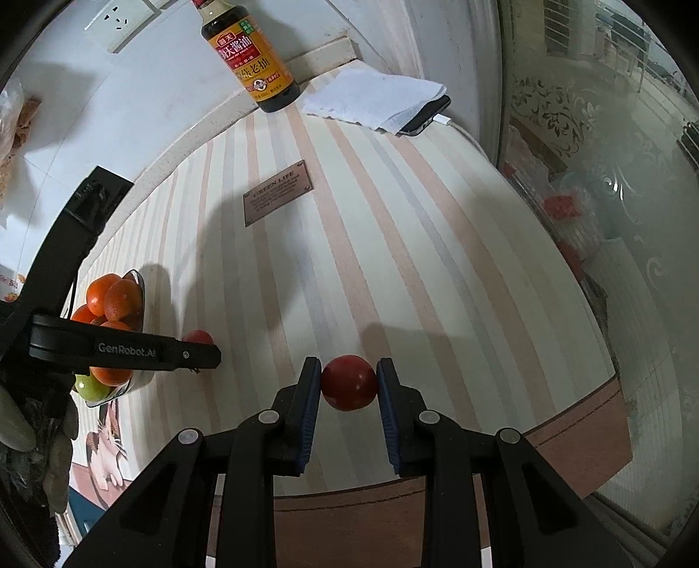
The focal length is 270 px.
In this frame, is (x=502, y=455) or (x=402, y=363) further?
(x=402, y=363)

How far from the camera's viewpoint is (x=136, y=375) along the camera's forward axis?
23.1 centimetres

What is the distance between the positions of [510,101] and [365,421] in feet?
1.31

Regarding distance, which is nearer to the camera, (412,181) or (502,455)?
(502,455)

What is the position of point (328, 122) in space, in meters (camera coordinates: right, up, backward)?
(-0.021, 0.187, -0.247)

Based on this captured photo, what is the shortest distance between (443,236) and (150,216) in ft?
1.41

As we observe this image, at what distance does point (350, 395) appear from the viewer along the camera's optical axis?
0.10 m

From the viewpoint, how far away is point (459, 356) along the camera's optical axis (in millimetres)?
138

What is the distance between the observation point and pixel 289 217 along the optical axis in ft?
0.70

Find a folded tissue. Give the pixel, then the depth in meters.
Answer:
(376, 98), 0.217 meters

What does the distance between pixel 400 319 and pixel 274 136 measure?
0.867 feet

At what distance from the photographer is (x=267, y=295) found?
196 mm

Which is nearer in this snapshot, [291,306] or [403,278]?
[403,278]

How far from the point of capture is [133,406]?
0.22 metres

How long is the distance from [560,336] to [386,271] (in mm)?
117

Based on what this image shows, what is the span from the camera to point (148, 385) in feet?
0.72

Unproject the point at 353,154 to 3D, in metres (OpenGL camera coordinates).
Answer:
(0.005, 0.127, -0.216)

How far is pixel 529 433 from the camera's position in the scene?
0.11 m
